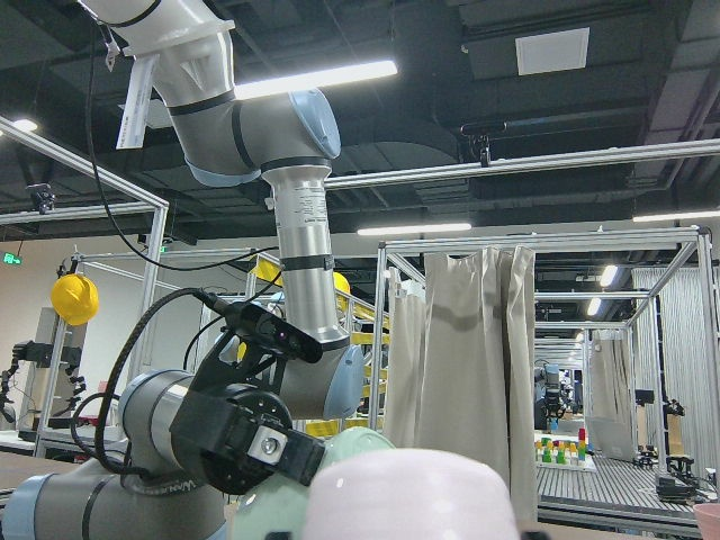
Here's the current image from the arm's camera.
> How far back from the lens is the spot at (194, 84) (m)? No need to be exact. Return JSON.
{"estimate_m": 0.78}
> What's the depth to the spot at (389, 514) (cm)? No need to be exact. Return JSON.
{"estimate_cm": 13}
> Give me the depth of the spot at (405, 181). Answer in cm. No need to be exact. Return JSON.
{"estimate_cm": 155}
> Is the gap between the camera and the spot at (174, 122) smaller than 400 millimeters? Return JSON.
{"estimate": false}
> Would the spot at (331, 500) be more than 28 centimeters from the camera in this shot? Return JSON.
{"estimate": false}
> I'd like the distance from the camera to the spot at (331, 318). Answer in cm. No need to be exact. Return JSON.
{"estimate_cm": 76}
